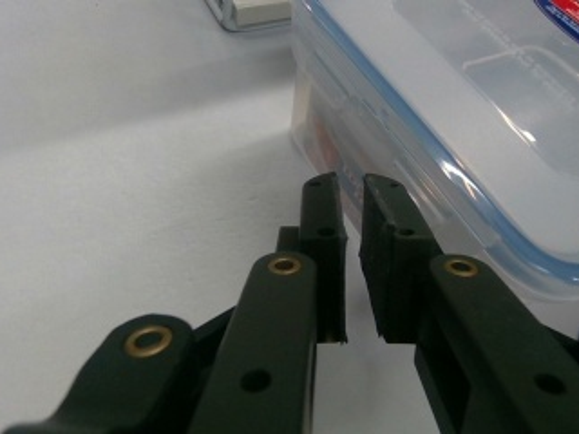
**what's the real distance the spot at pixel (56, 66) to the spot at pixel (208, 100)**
2.7 in.

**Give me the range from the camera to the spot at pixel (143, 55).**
7.6 in.

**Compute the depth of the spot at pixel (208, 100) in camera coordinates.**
7.2 in.

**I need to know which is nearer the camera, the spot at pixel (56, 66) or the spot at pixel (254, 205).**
The spot at pixel (254, 205).

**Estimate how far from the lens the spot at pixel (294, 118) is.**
6.6 in.

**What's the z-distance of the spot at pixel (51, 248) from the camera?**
5.5 in.

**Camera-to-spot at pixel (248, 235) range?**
5.9 in.

